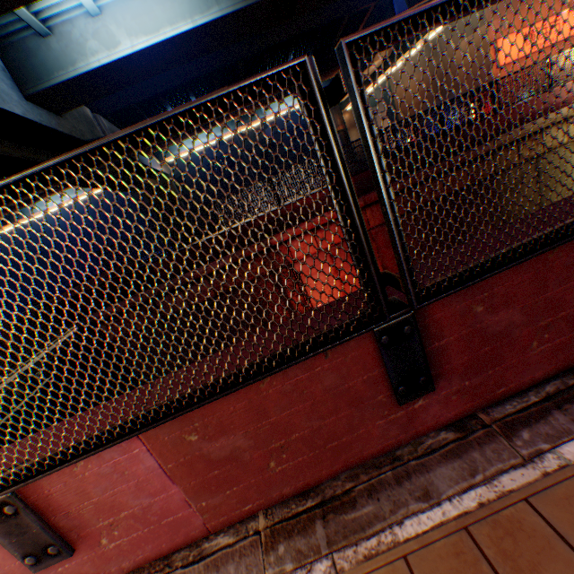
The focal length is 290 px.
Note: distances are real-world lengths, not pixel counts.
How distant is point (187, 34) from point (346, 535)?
1402cm

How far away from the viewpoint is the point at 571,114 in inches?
481

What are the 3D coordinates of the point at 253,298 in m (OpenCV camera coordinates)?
(-1.47, 0.49, 12.56)

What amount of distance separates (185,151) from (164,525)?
2873 cm

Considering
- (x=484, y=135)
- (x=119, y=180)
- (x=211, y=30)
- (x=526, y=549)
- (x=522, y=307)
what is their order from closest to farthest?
(x=119, y=180) < (x=526, y=549) < (x=522, y=307) < (x=211, y=30) < (x=484, y=135)

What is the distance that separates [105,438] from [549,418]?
252 centimetres

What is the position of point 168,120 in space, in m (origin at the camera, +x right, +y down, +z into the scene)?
(-0.44, -0.62, 1.07)

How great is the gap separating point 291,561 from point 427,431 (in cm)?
114

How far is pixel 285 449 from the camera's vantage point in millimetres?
1811

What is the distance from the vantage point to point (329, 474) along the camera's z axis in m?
1.92

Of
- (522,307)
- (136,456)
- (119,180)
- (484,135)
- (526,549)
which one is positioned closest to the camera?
(119,180)

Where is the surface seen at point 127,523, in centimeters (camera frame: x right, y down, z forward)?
(-99, 147, 178)

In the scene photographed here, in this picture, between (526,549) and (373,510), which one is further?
(373,510)

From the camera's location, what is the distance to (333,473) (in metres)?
1.93

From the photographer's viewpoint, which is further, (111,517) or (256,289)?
(256,289)

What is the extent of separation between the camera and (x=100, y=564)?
6.04 ft

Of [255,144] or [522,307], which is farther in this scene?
[522,307]

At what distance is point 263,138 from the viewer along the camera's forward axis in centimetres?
4200

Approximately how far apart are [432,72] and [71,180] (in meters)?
31.3

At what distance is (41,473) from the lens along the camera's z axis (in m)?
1.37

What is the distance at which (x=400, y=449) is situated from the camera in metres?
1.92

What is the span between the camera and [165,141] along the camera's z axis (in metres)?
1.10

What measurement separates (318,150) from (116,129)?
2216 centimetres
